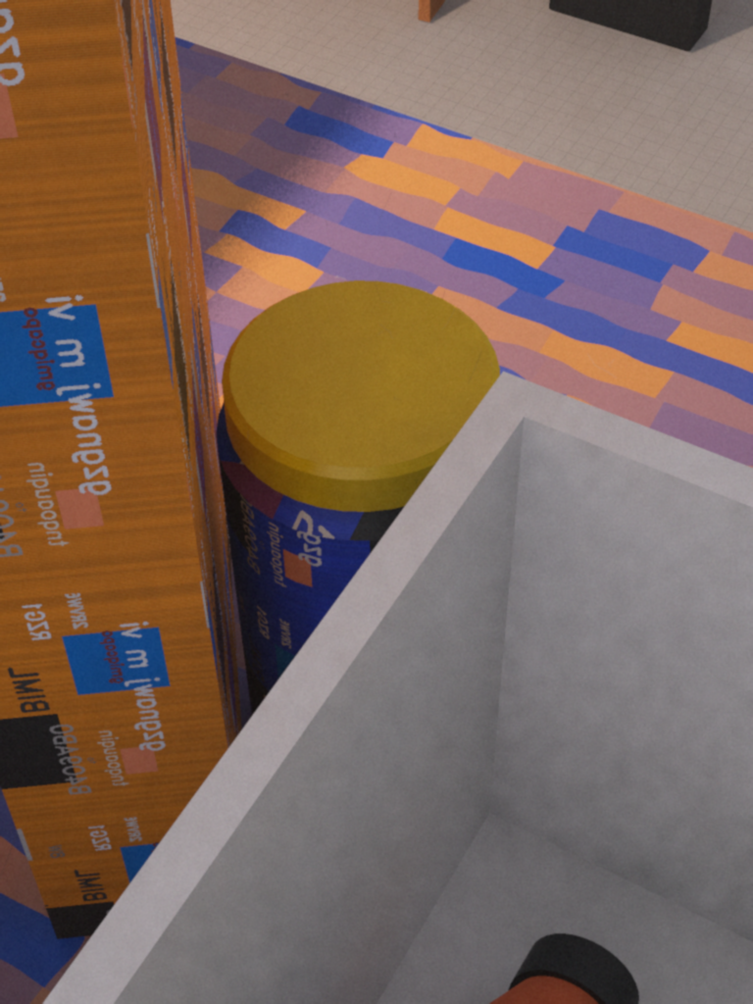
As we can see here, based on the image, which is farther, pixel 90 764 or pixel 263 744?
pixel 90 764

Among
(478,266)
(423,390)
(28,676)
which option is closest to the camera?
(28,676)

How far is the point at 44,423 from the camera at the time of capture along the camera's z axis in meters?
0.289

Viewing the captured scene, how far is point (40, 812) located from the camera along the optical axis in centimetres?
39.1

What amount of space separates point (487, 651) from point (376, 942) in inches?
3.13

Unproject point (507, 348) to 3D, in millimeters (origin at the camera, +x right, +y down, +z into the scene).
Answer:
(48, -57, 592)

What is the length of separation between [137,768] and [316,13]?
62.62 inches

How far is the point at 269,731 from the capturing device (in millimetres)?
288

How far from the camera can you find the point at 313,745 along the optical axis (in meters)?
0.296

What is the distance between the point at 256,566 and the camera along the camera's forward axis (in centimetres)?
39.6

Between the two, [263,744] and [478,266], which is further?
[478,266]

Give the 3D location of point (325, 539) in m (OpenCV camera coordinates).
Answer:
(-0.012, 0.009, 0.371)

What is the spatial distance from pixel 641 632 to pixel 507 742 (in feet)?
0.254

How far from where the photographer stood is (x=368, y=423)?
0.366 metres

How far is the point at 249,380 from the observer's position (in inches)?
14.78

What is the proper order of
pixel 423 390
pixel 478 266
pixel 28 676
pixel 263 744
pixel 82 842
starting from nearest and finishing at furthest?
pixel 263 744, pixel 28 676, pixel 423 390, pixel 82 842, pixel 478 266

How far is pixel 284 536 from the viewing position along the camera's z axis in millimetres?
377

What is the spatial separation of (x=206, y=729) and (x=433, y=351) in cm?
10.3

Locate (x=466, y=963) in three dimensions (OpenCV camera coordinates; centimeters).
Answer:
(2.4, 12.5, 43.5)

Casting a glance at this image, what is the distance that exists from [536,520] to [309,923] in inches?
3.96

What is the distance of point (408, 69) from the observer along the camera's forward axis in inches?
69.74

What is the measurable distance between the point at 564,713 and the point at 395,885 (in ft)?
0.199

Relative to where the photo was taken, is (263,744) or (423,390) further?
(423,390)
